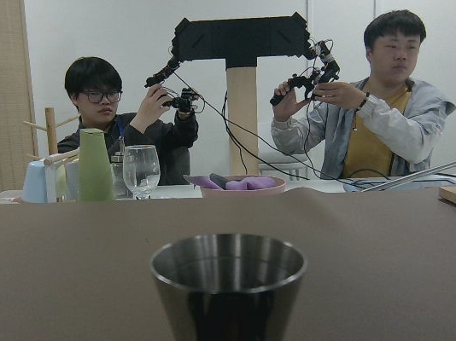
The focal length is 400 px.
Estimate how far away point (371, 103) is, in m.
1.210
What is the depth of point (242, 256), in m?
0.197
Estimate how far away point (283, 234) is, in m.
0.509
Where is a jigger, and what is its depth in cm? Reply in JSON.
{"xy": [233, 338], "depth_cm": 15.6}
